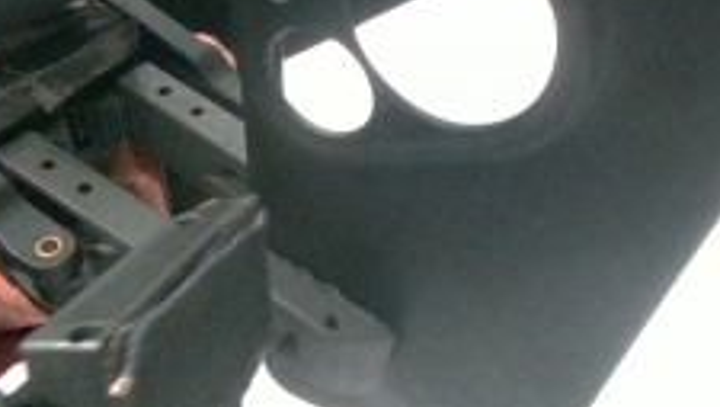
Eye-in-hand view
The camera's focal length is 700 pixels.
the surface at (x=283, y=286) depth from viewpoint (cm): 14.4
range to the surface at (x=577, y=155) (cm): 10.1
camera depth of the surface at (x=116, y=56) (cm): 18.4
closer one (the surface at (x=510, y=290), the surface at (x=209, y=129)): surface at (x=510, y=290)
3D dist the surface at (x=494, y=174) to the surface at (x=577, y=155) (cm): 1.4
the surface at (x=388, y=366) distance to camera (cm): 14.8
